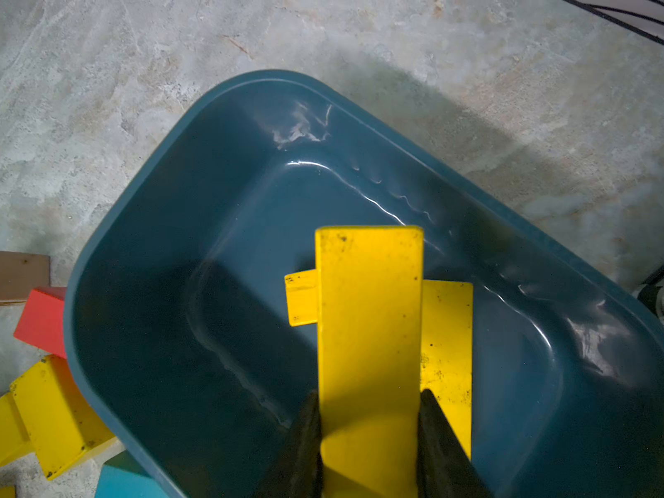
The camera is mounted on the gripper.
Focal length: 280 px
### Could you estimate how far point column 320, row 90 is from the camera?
Roughly 12.6 cm.

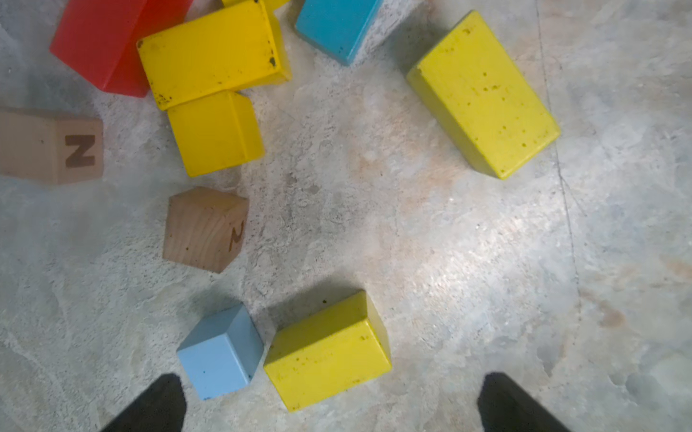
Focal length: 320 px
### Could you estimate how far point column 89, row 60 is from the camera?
Roughly 12.9 cm.

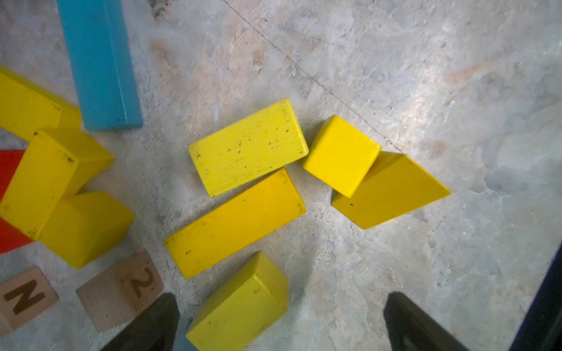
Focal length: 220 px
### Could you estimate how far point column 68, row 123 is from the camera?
Roughly 13.6 cm.

